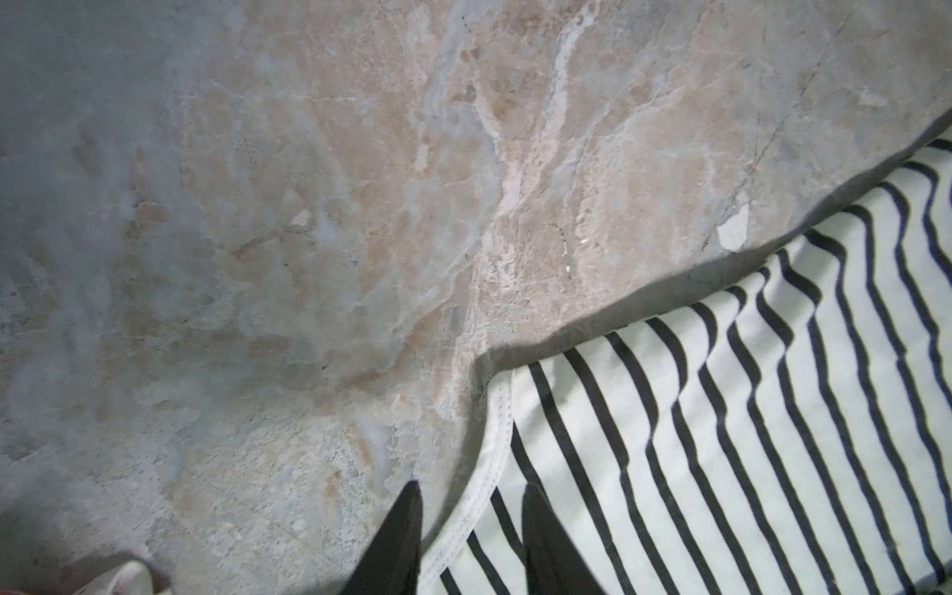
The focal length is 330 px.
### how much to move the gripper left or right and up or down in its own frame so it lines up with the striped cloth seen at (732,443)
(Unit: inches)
right 5.1 inches / down 1.6 inches

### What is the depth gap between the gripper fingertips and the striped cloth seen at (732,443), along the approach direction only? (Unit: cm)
around 5.4 centimeters

